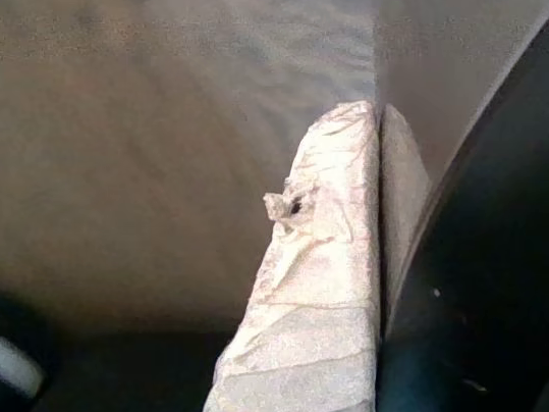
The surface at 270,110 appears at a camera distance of 0.447 metres.
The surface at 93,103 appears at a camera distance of 0.449 metres.
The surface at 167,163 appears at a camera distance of 0.479 metres.
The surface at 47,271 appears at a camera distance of 0.550 metres.
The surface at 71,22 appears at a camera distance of 0.415 metres.
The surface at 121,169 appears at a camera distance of 0.482 metres.
